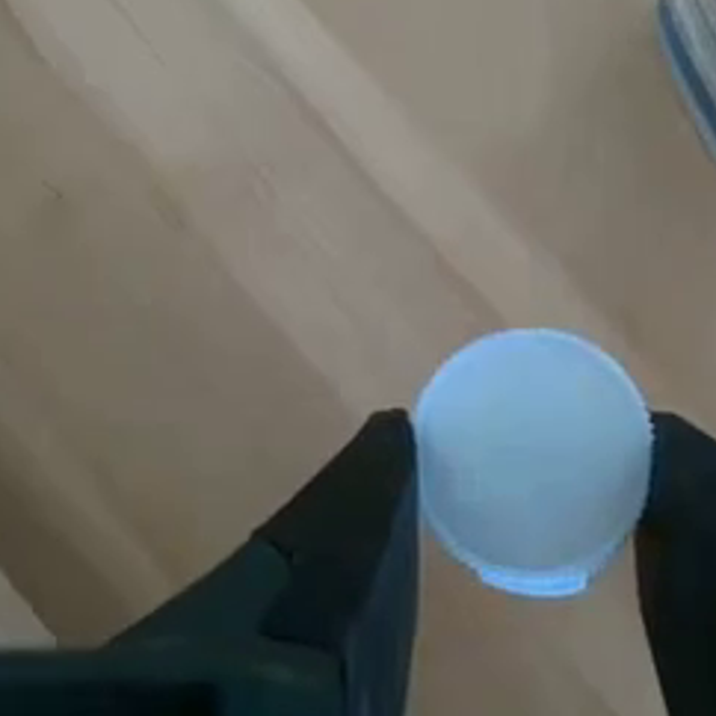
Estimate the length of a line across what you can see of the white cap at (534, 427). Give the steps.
Actual size ≈ 2.8 cm
Edges: (534, 329), (534, 596)
Size in the image = 596 - 329 = 267 px
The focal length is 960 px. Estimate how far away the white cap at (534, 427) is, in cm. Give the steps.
Distance from the camera = focal length · actual size / size in the image = 960 · 2.8 / 267 = 10.1 cm
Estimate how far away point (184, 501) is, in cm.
18.5
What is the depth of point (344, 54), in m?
0.189
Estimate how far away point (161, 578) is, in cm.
18.5
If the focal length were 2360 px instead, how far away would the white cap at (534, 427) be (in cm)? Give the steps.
Distance from the camera = focal length · actual size / size in the image = 2360 · 2.8 / 267 = 24.7 cm
